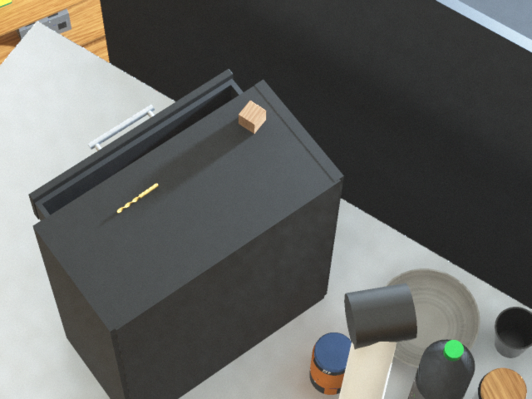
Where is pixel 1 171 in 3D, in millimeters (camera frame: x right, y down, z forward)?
(-496, -52, 2857)

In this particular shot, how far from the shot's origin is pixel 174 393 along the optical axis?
263.6 cm

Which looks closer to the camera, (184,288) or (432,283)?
(184,288)

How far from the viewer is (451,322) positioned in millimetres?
2741

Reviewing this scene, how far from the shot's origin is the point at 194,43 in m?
3.15

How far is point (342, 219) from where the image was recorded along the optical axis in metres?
2.83

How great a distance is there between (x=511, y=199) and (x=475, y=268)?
1.226 feet

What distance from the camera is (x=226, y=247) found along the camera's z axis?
2264 millimetres

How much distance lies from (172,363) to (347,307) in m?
0.49

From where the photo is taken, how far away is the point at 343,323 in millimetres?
2741

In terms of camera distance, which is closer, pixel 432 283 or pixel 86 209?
pixel 86 209

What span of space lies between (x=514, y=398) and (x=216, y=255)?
61.1 centimetres

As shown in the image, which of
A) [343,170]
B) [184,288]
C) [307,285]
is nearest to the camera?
[184,288]

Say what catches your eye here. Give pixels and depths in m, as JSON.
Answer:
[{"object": "bottle", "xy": [443, 371], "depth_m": 2.426}, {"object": "cup", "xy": [513, 332], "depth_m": 2.735}]

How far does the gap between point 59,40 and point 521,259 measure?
1.02 meters

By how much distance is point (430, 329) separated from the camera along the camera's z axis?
2.73 metres

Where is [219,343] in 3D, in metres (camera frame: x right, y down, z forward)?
(-0.078, 0.243, 2.576)

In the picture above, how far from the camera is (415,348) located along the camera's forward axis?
2.72 metres
